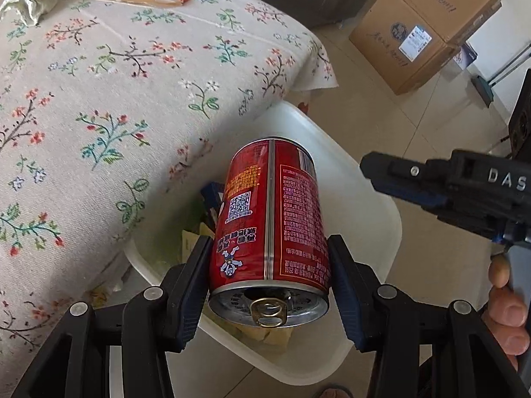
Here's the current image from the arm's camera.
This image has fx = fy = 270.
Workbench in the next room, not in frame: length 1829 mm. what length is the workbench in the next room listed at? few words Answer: 1829 mm
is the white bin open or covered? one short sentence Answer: The white bin is open at the top, with no lid on it.
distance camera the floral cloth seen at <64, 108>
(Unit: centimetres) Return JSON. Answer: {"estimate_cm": 14.2}
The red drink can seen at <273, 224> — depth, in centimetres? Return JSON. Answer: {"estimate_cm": 8.9}
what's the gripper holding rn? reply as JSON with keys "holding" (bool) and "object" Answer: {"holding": true, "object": "red drink can"}
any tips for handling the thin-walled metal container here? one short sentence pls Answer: Grip it gently around the sides so the thin metal doesn't dent.
